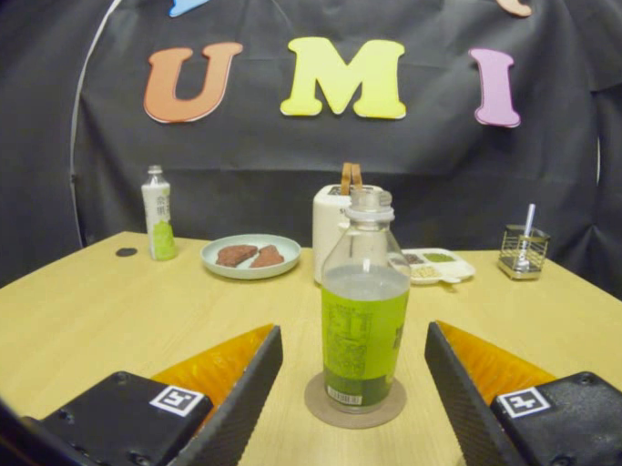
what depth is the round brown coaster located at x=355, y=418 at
187 millimetres
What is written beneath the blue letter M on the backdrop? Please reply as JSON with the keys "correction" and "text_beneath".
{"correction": "The letter M is yellow, not blue", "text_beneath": null}
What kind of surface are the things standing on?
A light wood-coloured tabletop
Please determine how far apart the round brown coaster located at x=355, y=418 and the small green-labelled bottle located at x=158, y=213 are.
497 millimetres
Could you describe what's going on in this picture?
A gripper with orange-and-black fingers is reaching toward a clear bottle with a green label on a table. Behind it are another bottle, a plate with two brown pieces that look like meat, a white object, a sectioned tray and a small wire basket. Colourful letters hang on a dark backdrop.
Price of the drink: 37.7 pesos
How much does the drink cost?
The drink costs 37.7 pesos.
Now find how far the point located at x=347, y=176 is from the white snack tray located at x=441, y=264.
248 millimetres
